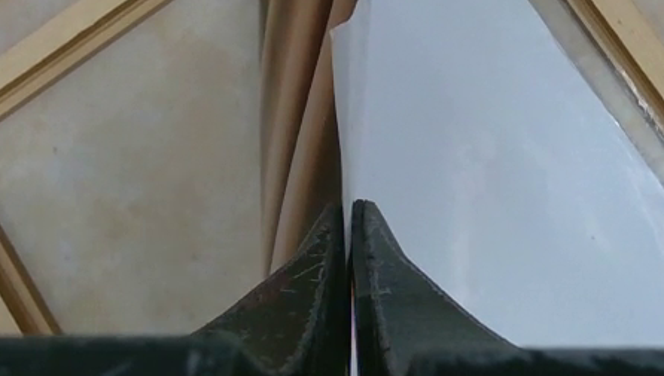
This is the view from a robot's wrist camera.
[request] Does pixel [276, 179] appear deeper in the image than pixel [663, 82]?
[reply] Yep.
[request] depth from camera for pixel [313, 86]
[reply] About 11.9 inches.
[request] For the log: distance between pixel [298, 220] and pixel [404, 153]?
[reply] About 2.3 inches.
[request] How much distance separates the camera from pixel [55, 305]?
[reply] About 13.2 inches.
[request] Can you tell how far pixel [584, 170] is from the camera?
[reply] About 11.6 inches.
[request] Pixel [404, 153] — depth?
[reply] About 12.0 inches.
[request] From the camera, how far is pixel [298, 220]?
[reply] About 12.1 inches.
